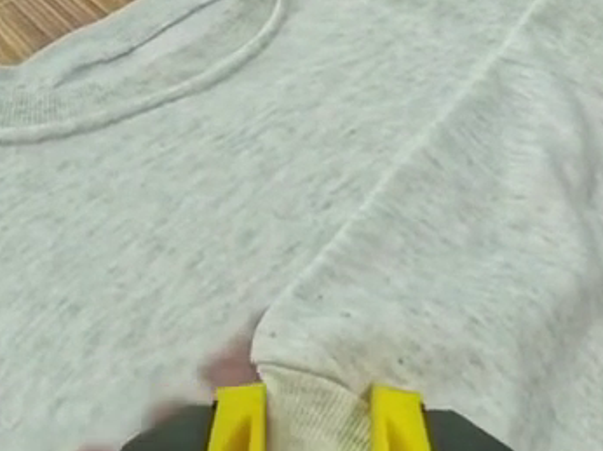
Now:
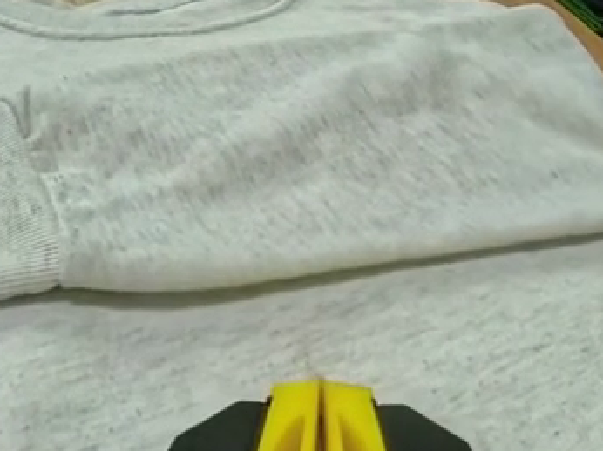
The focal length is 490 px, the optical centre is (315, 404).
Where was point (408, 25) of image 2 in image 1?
[431, 11]
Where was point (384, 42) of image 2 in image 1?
[424, 54]
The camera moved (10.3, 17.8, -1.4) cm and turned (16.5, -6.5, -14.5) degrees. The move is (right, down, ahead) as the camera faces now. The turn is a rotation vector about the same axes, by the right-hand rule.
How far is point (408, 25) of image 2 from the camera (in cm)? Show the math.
Match in image 1: (431, 11)
Lens distortion: too large to triangulate
Estimated depth ≈ 37.0 cm
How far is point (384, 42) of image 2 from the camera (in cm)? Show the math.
Match in image 1: (424, 54)
Lens distortion: too large to triangulate
Estimated depth ≈ 34.5 cm
